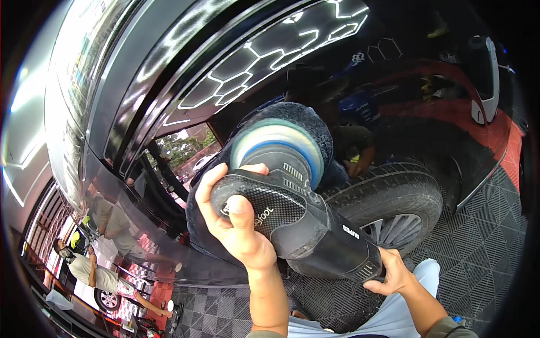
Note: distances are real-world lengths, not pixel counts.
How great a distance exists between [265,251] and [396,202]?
0.381 m

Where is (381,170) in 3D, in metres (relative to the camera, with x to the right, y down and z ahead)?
(0.299, -0.014, 0.387)

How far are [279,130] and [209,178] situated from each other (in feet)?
0.390

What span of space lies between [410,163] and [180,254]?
2347 millimetres

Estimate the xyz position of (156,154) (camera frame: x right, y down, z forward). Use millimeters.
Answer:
(-855, -165, 1101)

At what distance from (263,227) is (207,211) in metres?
0.058

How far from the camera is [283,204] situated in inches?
6.14

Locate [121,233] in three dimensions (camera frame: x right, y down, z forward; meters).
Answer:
(-1.560, 0.612, 1.244)

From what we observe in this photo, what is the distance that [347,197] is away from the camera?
40.0 cm

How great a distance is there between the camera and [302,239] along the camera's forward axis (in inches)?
6.18

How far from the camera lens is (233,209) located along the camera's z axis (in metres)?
0.133

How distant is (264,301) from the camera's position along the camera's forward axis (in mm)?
214

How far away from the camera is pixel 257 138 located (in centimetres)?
22.8

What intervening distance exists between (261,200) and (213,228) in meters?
0.062

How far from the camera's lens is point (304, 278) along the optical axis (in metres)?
0.930

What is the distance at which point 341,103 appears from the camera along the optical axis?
1.522ft

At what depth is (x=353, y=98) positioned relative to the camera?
1.498 feet
